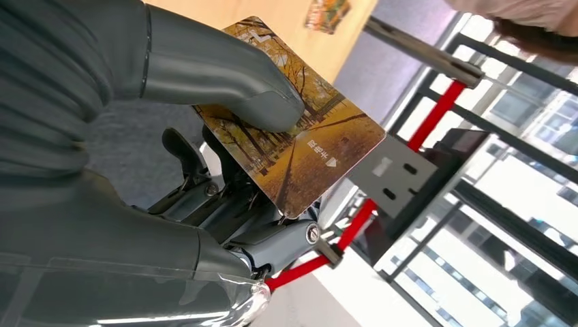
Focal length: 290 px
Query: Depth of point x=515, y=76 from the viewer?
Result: 8.5 feet
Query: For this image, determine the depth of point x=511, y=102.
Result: 8.6 feet
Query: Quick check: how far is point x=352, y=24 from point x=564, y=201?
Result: 9.5 feet
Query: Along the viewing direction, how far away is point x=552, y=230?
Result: 8.0 feet
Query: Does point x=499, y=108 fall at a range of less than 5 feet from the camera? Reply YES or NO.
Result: NO
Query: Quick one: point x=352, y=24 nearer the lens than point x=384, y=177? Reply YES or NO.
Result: YES
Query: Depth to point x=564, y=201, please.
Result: 7.9 feet
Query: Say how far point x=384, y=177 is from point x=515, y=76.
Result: 8.4 feet
